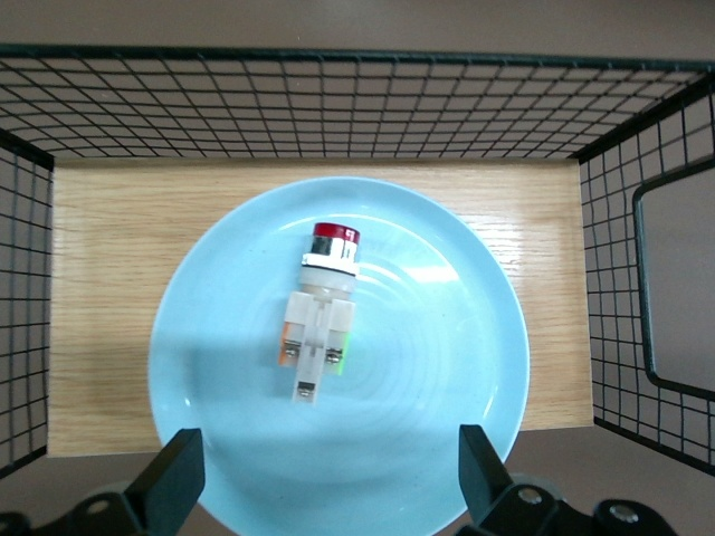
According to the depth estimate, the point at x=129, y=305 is 22.4 cm from the camera.
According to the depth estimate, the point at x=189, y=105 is 17.8 cm from the camera.
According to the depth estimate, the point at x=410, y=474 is 22.8 cm from the camera.
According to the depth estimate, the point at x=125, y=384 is 22.1 cm from the camera.
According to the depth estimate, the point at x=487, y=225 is 24.5 cm from the camera.
